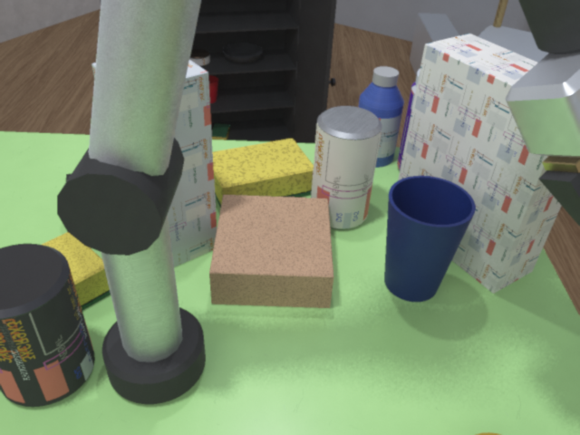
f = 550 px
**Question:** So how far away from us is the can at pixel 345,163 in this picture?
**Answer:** Roughly 549 millimetres

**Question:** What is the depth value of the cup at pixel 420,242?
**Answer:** Roughly 470 millimetres

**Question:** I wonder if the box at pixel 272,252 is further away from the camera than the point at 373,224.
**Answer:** Nope

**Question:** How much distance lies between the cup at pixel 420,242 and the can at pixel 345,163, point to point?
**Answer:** Roughly 123 millimetres

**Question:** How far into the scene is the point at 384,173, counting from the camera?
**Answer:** Roughly 700 millimetres

